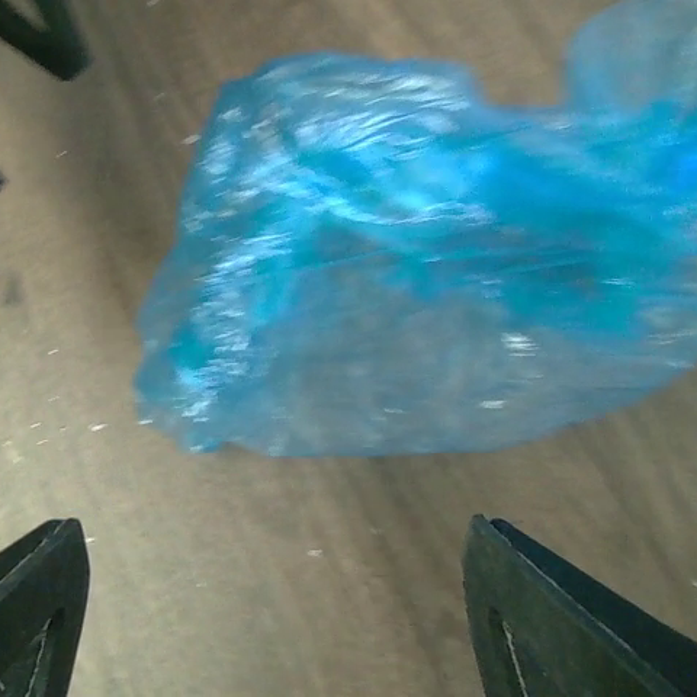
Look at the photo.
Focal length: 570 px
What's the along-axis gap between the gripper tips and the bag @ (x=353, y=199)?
About 0.128 meters
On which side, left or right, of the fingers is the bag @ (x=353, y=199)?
Right
